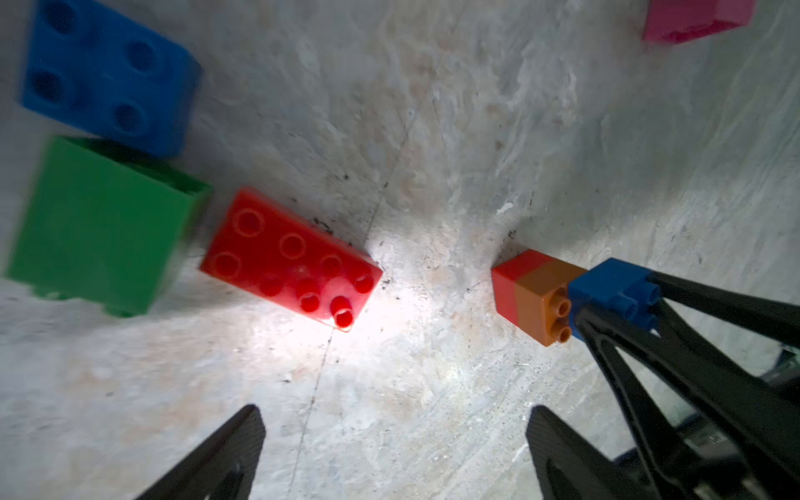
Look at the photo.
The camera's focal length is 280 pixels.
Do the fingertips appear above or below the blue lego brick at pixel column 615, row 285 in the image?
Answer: below
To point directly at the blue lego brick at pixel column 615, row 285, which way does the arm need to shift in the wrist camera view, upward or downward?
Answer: up
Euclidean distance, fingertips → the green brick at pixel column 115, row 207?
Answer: 10.3 cm
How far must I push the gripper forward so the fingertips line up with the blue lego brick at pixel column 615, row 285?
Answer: 5.3 cm
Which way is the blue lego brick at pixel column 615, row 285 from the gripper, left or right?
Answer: right
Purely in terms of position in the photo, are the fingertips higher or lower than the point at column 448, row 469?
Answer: higher
